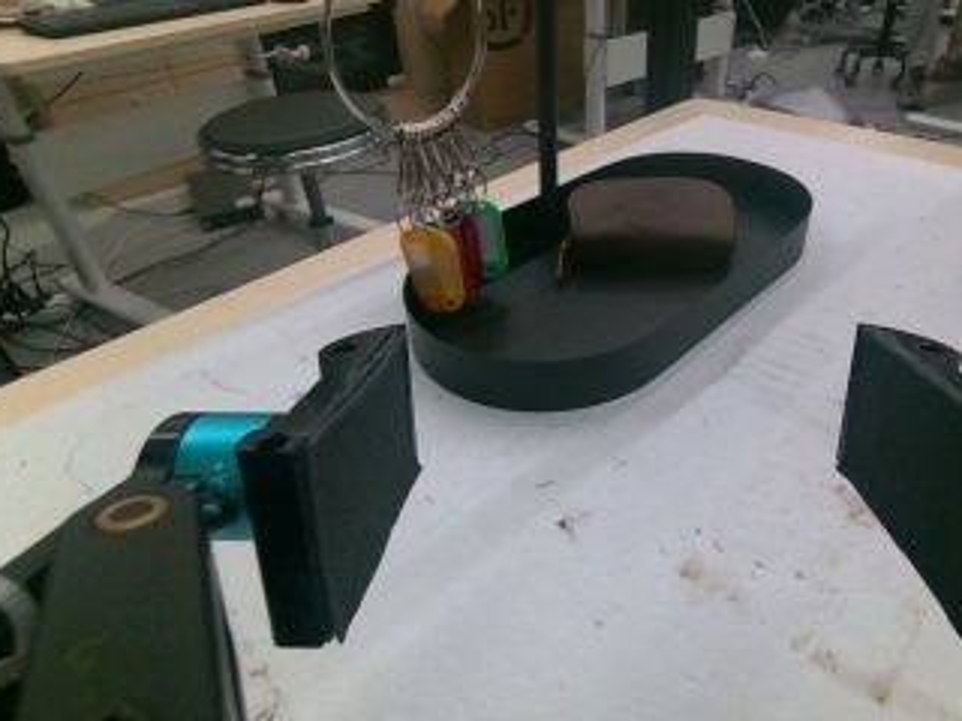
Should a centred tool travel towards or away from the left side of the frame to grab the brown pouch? Away from
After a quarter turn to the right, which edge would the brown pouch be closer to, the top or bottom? Bottom
